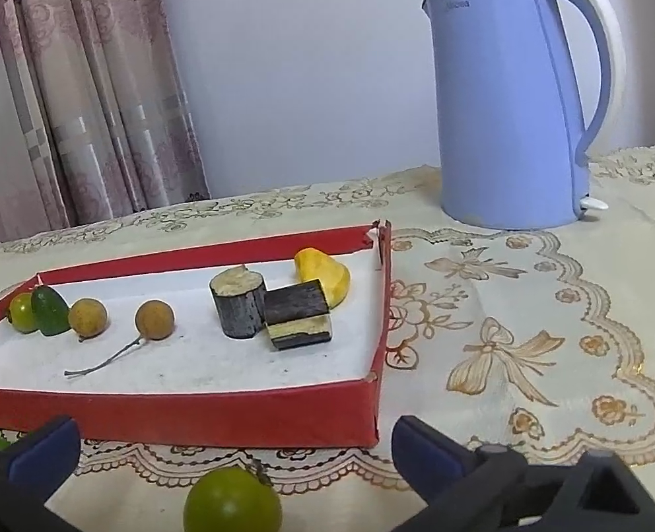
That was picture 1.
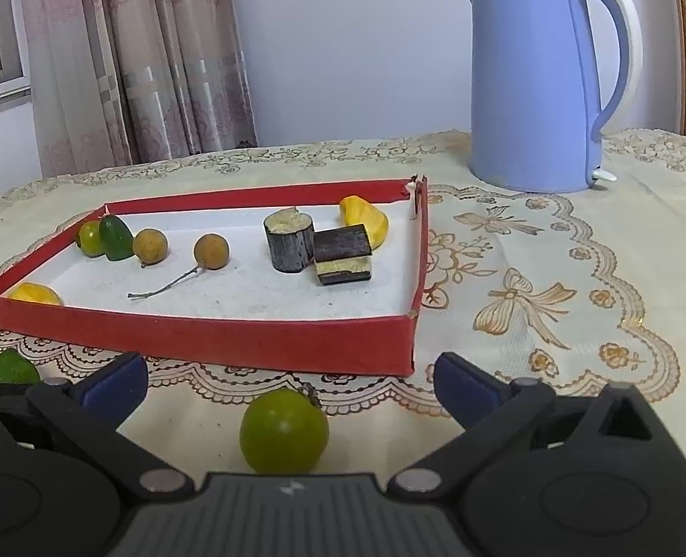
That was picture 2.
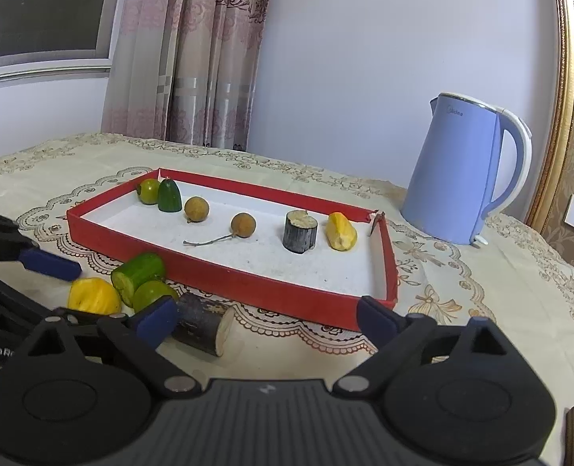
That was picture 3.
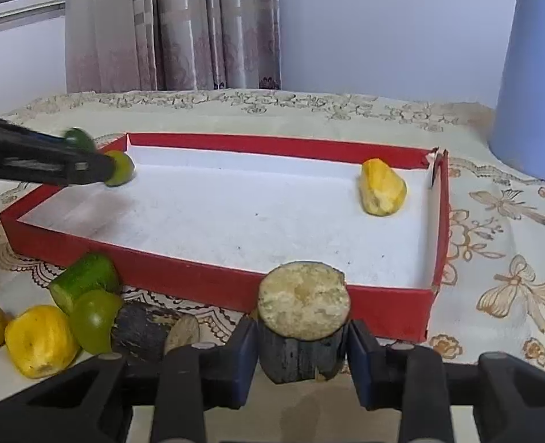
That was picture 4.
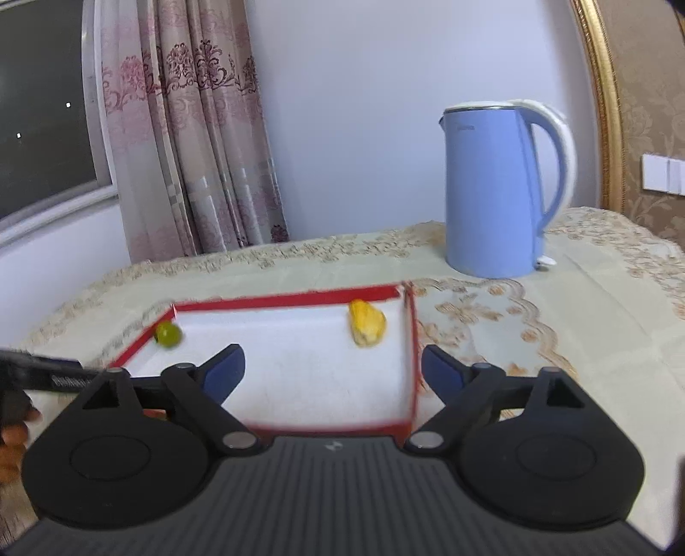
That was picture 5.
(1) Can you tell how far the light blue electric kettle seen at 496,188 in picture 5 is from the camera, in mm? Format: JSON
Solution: {"answer_mm": 359}
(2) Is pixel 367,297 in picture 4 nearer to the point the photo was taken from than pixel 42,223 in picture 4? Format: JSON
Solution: {"answer": true}
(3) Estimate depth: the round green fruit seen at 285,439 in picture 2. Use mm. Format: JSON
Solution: {"answer_mm": 153}
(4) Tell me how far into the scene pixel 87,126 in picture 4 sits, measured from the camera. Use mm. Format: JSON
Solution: {"answer_mm": 596}
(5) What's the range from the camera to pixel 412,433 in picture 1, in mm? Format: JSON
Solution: {"answer_mm": 118}
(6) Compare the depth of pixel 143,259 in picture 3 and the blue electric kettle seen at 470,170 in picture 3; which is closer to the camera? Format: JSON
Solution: {"answer": "pixel 143,259 in picture 3"}
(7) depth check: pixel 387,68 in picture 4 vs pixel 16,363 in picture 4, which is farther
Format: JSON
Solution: {"answer": "pixel 387,68 in picture 4"}
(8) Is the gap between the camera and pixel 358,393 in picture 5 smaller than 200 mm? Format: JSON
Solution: {"answer": false}
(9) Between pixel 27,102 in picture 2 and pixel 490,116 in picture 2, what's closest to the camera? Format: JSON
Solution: {"answer": "pixel 490,116 in picture 2"}
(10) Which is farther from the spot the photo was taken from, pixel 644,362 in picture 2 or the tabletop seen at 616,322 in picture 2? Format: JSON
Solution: {"answer": "tabletop seen at 616,322 in picture 2"}
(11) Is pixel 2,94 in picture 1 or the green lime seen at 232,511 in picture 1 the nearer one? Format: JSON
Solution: {"answer": "green lime seen at 232,511 in picture 1"}
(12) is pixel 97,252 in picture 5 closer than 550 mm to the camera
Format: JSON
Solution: {"answer": false}
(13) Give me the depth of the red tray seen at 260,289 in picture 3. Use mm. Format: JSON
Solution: {"answer_mm": 220}
